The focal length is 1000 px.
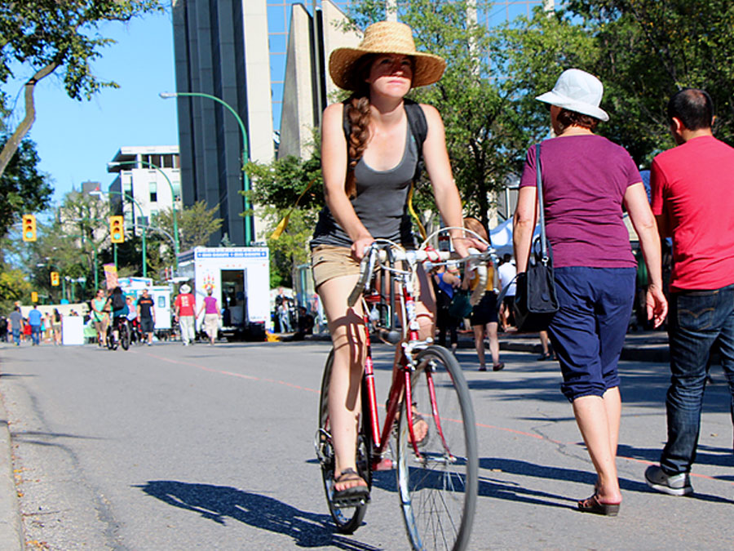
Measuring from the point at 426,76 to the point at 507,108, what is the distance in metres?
26.8

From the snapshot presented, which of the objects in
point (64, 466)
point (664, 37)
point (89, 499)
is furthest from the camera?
point (664, 37)

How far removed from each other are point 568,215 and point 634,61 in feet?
67.7

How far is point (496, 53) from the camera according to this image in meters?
31.1

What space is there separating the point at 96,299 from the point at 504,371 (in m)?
21.7

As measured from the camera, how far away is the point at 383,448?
12.8 feet

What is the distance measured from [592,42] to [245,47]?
1965 inches

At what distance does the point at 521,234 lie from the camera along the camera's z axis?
443cm

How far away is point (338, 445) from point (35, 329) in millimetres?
47465

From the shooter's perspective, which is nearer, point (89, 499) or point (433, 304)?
point (433, 304)

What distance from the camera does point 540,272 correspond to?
4.30 meters

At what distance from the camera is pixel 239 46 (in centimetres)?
7794

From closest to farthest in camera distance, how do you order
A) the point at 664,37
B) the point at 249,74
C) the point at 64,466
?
the point at 64,466 → the point at 664,37 → the point at 249,74

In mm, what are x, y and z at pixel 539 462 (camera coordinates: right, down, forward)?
(1044, 1130, 6027)

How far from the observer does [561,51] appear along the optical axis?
28.7 m

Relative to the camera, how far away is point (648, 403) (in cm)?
894

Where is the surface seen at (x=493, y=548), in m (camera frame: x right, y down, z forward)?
(0.51, 1.10, 4.02)

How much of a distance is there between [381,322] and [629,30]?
23469mm

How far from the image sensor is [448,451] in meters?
3.30

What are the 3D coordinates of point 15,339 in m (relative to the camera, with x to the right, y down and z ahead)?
(-17.80, 3.26, 50.38)

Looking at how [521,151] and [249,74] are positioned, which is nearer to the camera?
[521,151]

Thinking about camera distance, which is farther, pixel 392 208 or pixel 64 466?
pixel 64 466

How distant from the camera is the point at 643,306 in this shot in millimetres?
16828
